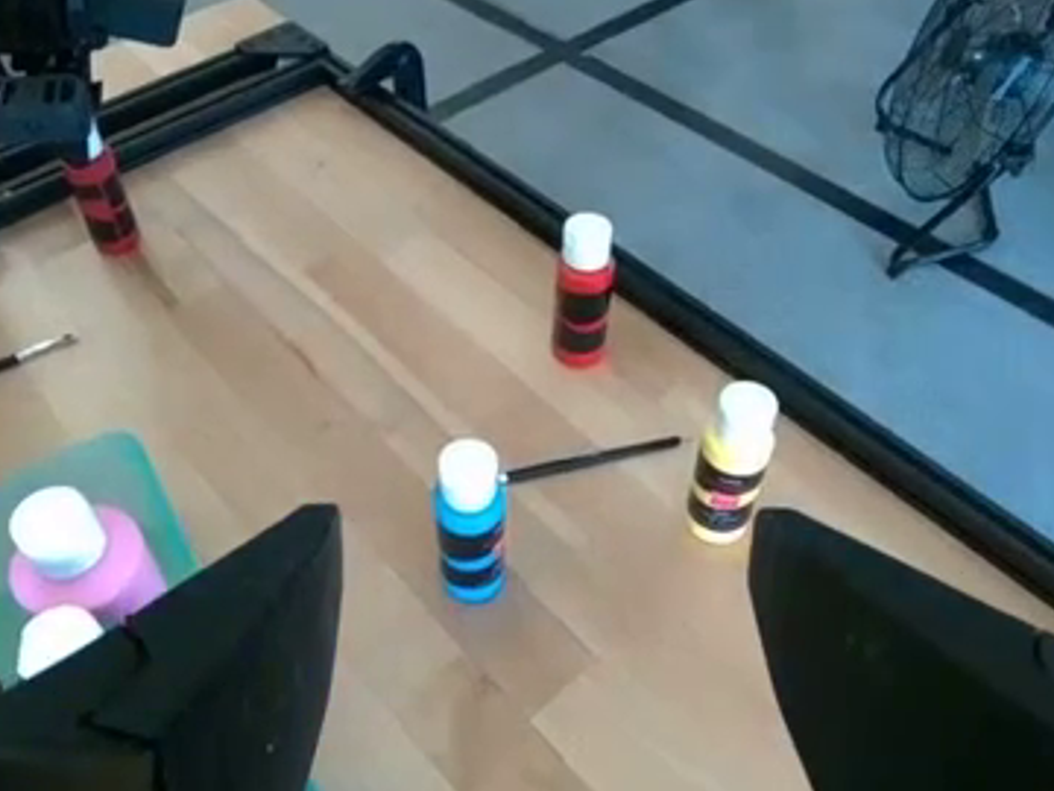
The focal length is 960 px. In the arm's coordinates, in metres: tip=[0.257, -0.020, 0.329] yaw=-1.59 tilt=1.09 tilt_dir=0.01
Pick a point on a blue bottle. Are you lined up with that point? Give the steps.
Blue bottle: at (466, 496)
Where the gripper would land if lowered vertically: below the image
Gap right in the image: about -0.026 m
Gap up in the image: about 0.187 m
Image right, in the arm's axes = (cos(yaw), sin(yaw)) = (cos(-1.59), sin(-1.59)) = (-0.019, -1.000)
Image up, in the arm's axes = (-sin(yaw), cos(yaw)) = (1.000, -0.019)
Move = gap right * image right + gap up * image up = -0.026 * (-0.019, -1.000) + 0.187 * (1.000, -0.019) = (0.187, 0.022) m
New position = tip + move = (0.257, -0.020) + (0.187, 0.022) = (0.444, 0.002) m
Distance to move = sqrt(0.187^2 + 0.022^2) = 0.188 m
Lined up (within 0.02 m)? 0.188 >= 0.02, so no
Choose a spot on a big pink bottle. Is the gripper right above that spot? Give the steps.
Big pink bottle: at (83, 563)
Where the gripper would land if lowered vertically: below the image
Gap right in the image: about -0.159 m
Gap up in the image: about 0.121 m
Image right, in the arm's axes = (cos(yaw), sin(yaw)) = (cos(-1.59), sin(-1.59)) = (-0.019, -1.000)
Image up, in the arm's axes = (-sin(yaw), cos(yaw)) = (1.000, -0.019)
Move = gap right * image right + gap up * image up = -0.159 * (-0.019, -1.000) + 0.121 * (1.000, -0.019) = (0.124, 0.157) m
New position = tip + move = (0.257, -0.020) + (0.124, 0.157) = (0.381, 0.137) m
Distance to move = sqrt(0.124^2 + 0.157^2) = 0.200 m
Lined up (within 0.02 m)? 0.200 >= 0.02, so no
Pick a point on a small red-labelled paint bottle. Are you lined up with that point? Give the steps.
Small red-labelled paint bottle: at (584, 273)
Where the gripper would land if lowered vertically: below the image
Gap right in the image: about 0.041 m
Gap up in the image: about 0.351 m
Image right, in the arm's axes = (cos(yaw), sin(yaw)) = (cos(-1.59), sin(-1.59)) = (-0.019, -1.000)
Image up, in the arm's axes = (-sin(yaw), cos(yaw)) = (1.000, -0.019)
Move = gap right * image right + gap up * image up = 0.041 * (-0.019, -1.000) + 0.351 * (1.000, -0.019) = (0.350, -0.048) m
New position = tip + move = (0.257, -0.020) + (0.350, -0.048) = (0.607, -0.068) m
Distance to move = sqrt(0.350^2 + (-0.048)^2) = 0.353 m
Lined up (within 0.02 m)? 0.353 >= 0.02, so no
